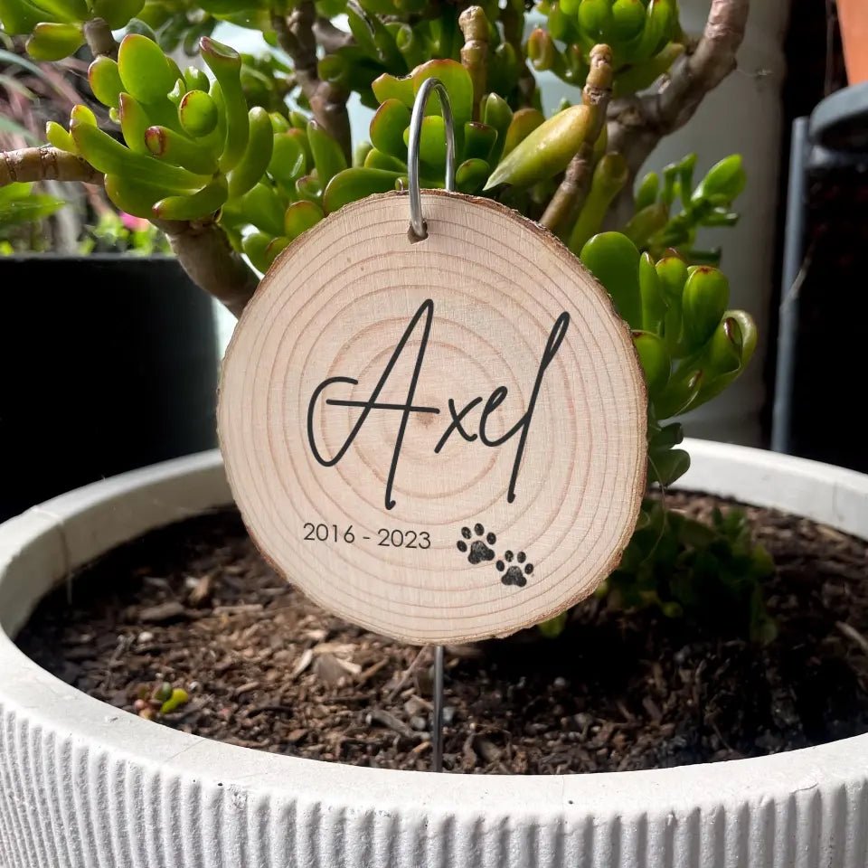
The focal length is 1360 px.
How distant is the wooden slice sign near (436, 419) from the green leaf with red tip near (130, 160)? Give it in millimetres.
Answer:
97 mm.
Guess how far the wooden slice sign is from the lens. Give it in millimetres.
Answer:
312 mm.
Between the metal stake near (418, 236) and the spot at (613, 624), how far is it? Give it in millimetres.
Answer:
174 mm.
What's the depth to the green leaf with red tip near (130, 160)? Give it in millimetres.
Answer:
324 mm.
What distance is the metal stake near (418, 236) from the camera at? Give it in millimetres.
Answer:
301 mm.
